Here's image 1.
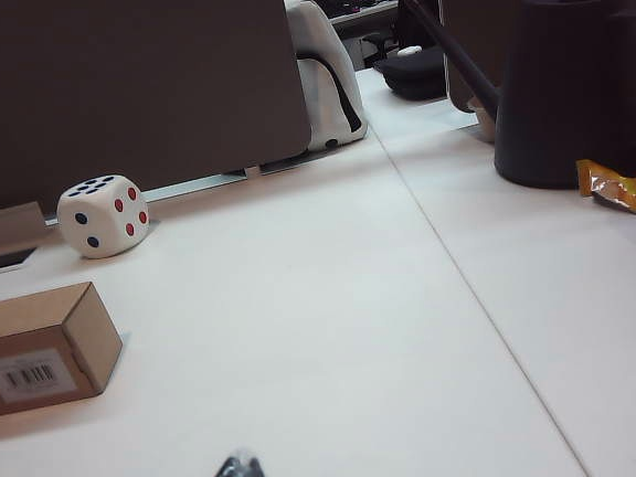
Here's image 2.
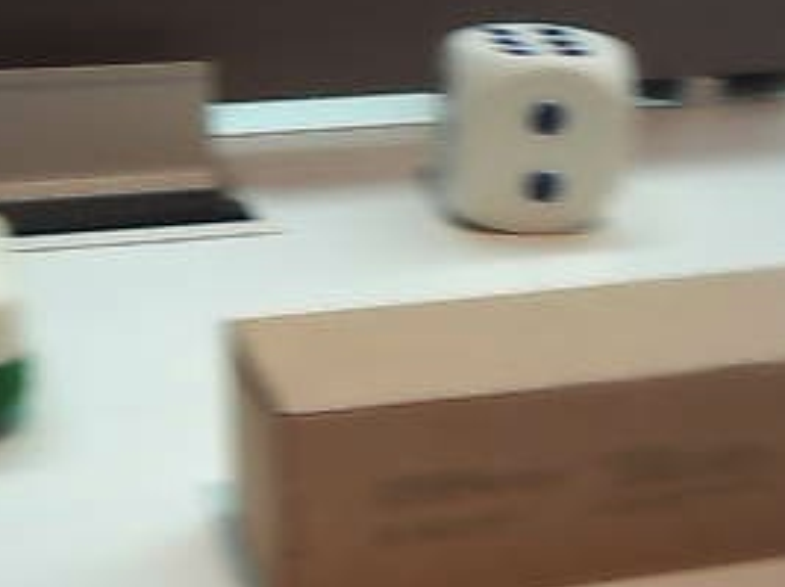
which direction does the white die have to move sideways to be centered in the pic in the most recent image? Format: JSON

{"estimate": "left"}

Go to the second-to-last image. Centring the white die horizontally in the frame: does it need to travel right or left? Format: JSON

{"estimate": "right"}

